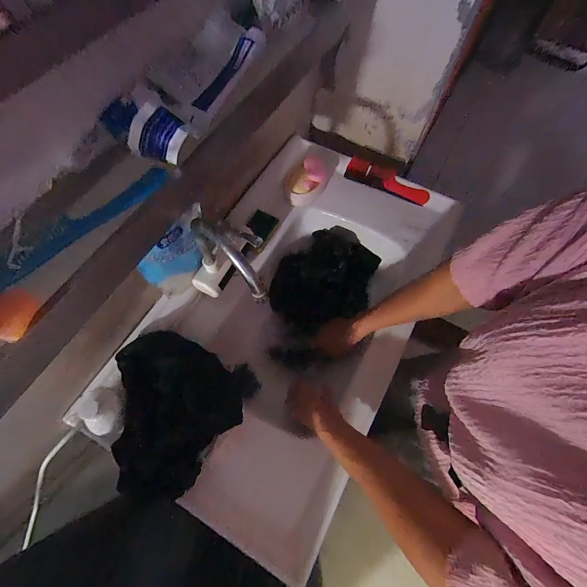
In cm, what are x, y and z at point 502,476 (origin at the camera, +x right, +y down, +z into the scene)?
(16.9, 14.8, 22.7)

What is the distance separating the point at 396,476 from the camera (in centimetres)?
36.6

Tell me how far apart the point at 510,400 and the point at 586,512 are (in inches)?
3.55

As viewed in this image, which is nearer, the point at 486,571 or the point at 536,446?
the point at 536,446

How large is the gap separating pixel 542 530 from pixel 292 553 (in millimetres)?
361

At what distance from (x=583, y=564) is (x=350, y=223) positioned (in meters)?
0.613

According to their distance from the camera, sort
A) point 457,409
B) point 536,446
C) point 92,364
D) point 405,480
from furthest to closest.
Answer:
point 92,364
point 405,480
point 457,409
point 536,446

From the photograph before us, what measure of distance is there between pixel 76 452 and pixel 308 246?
25.15 inches

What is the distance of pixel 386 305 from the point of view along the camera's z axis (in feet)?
1.625

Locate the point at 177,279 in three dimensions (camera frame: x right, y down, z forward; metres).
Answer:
(-0.214, -0.026, 0.517)

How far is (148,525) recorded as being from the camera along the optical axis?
61.4 cm

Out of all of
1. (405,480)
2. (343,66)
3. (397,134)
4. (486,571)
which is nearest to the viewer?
(486,571)

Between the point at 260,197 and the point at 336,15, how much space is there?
0.339 meters

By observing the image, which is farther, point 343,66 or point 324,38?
point 343,66

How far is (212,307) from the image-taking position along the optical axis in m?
0.595

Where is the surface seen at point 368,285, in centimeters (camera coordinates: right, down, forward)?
(17.9, -1.8, 66.5)

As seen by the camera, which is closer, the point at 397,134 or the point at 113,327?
the point at 113,327

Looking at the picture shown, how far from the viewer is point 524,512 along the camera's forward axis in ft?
0.679

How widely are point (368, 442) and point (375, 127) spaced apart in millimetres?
705

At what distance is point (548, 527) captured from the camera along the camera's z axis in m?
0.191

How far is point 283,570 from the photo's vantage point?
40.7 centimetres

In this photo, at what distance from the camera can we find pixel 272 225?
0.655m

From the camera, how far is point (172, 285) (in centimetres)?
52.1
